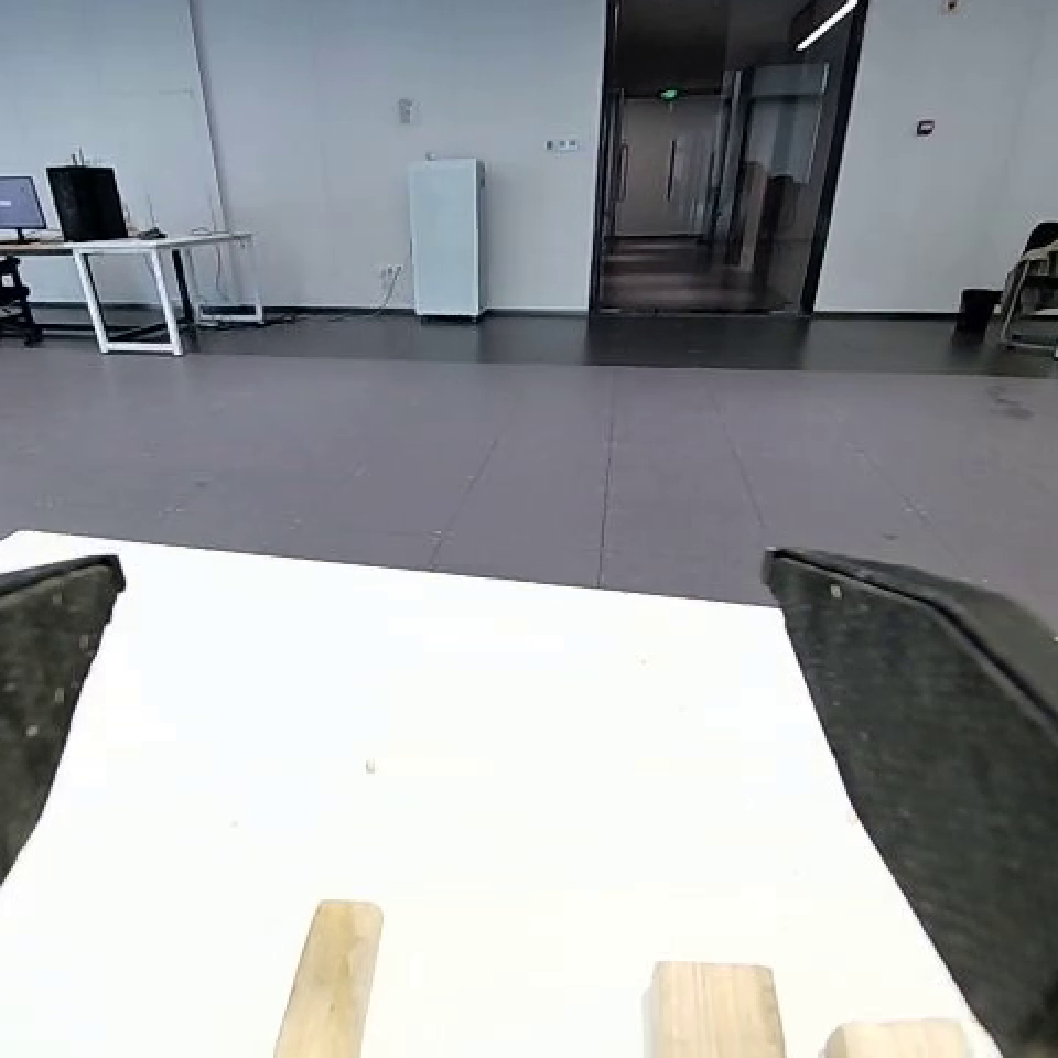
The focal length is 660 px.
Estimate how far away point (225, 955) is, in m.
0.243
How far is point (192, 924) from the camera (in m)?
0.253
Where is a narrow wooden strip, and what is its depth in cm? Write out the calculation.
Pixel: (325, 1019)
Edge pixels: (296, 975), (368, 988)
Apparent span = √((368 - 296)² + (988 - 975)²) = 73 px
Physical span ≈ 2.4 cm
Depth = focal length × physical span / apparent span = 660 × 2.4 / 73 = 21.7 cm
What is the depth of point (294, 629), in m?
0.427
